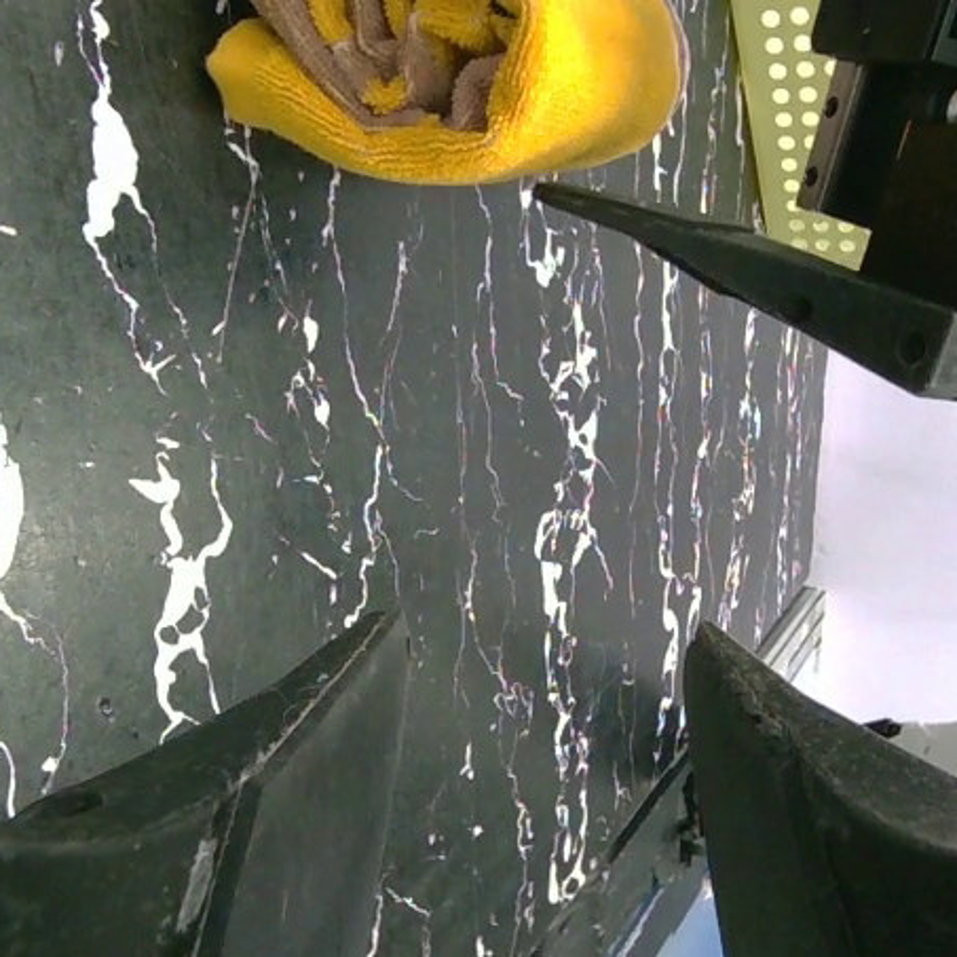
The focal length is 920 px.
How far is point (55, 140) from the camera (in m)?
0.178
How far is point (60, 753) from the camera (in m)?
0.197
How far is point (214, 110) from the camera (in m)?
0.210
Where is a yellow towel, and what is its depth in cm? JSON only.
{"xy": [427, 89], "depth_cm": 18.7}
